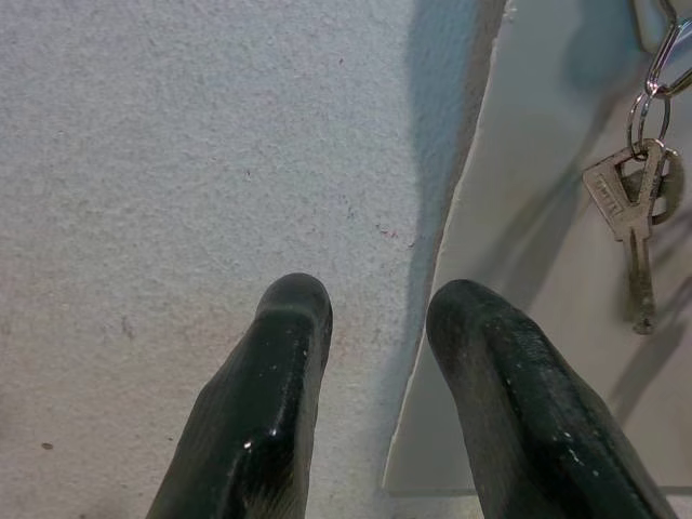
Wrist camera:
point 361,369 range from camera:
0.171 m
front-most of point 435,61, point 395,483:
point 435,61
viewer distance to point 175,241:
0.143 m
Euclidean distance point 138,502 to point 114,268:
0.101 m
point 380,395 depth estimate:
0.176 m
